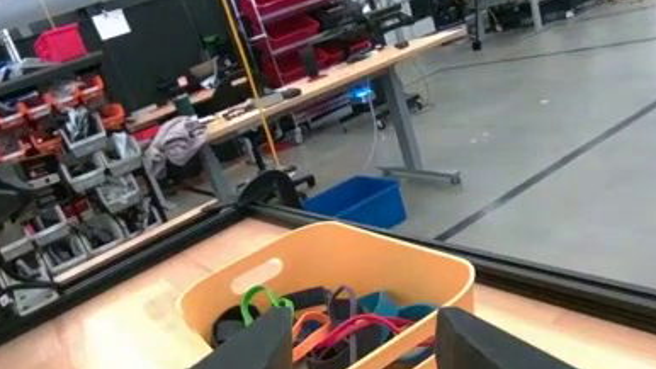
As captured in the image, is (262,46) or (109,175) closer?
(109,175)

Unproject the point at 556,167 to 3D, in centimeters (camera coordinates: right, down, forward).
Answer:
(115.0, -8.2, 283.4)

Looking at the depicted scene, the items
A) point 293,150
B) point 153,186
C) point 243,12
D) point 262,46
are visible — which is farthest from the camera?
point 293,150

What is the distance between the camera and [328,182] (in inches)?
144.77

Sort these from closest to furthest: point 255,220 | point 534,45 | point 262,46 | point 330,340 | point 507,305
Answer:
point 330,340 → point 507,305 → point 255,220 → point 262,46 → point 534,45

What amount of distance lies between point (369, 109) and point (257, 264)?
480.3cm

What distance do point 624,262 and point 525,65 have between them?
12.103 ft

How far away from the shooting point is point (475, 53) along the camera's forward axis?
6217 mm

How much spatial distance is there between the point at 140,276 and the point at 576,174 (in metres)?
2.450

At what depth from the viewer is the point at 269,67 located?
141.33 inches

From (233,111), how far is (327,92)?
48.2cm

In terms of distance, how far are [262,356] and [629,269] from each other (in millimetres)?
2051

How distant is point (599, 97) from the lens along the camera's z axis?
12.095 ft

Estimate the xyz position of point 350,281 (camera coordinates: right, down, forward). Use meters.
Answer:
(0.018, 0.079, 0.445)

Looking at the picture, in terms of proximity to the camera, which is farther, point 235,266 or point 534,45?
point 534,45

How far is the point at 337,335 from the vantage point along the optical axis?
1.022 ft

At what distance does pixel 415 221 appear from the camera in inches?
109.27

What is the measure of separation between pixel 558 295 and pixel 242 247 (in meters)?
0.421

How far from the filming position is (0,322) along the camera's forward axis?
2.114 feet

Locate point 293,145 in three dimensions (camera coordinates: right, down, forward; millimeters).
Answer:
(-319, -344, 5021)

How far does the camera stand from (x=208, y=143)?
7.893 ft

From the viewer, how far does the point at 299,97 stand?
265.8 cm

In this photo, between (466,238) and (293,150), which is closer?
(466,238)
